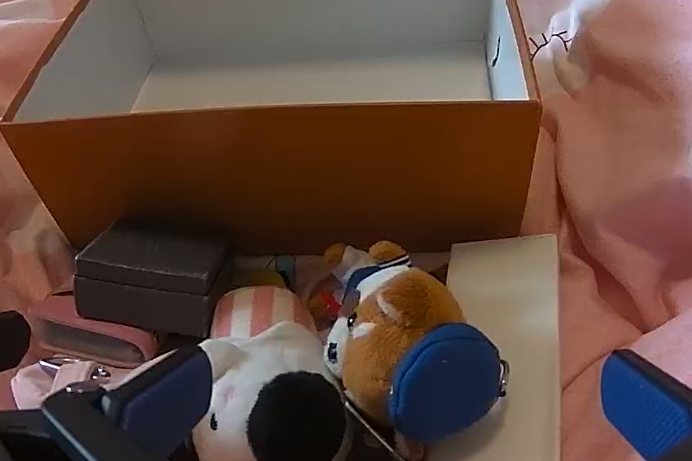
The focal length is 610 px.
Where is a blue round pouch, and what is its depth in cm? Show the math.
Pixel: (443, 379)
Edges: (395, 431), (491, 342)
Span in the image = √((491 − 395)² + (431 − 342)²) = 131 px
True span ≈ 4.9 cm
Distance from the camera = focal length × true span / span in the image = 610 × 4.9 / 131 = 22.8 cm
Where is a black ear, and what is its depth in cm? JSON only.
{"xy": [278, 407], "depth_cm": 21.8}
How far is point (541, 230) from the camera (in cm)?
36.0
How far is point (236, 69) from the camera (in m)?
0.491
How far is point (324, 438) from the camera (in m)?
0.221
